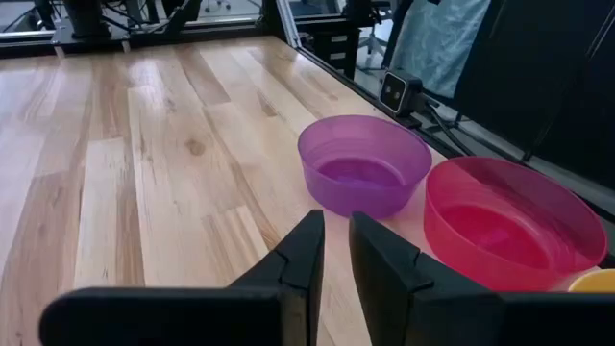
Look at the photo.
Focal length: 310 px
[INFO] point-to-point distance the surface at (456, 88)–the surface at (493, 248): 2.643 meters
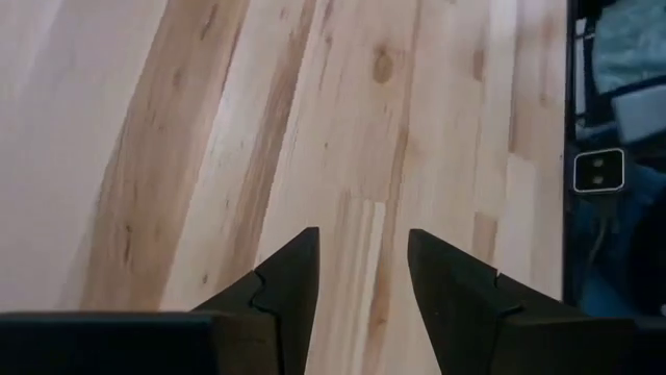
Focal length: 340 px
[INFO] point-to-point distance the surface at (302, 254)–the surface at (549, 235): 0.355 meters
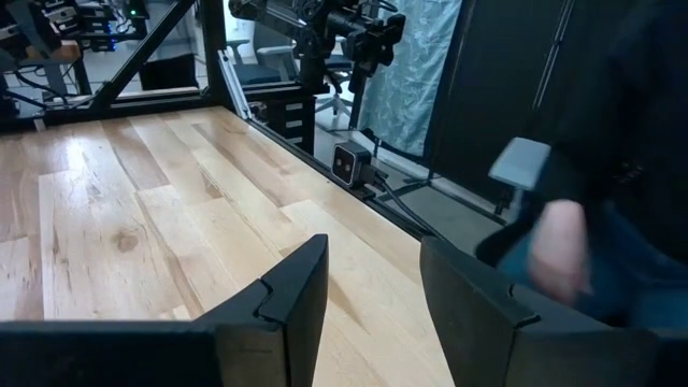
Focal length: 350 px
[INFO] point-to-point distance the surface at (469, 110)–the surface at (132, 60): 2.138 meters
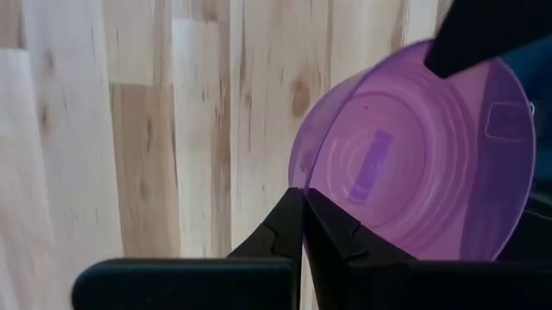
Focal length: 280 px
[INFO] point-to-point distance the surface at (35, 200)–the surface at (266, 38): 0.214 meters
